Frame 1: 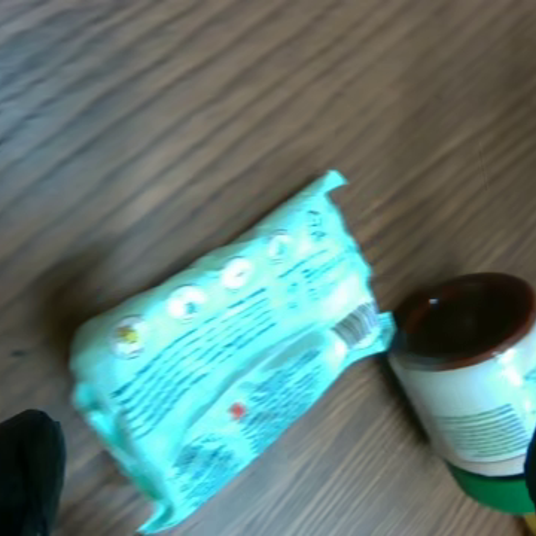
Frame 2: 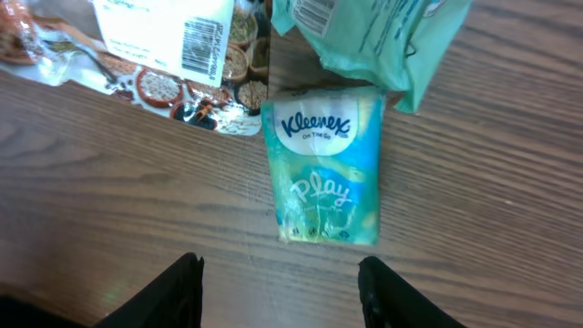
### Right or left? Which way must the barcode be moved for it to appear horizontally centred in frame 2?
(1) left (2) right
2

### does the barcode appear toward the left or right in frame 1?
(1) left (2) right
2

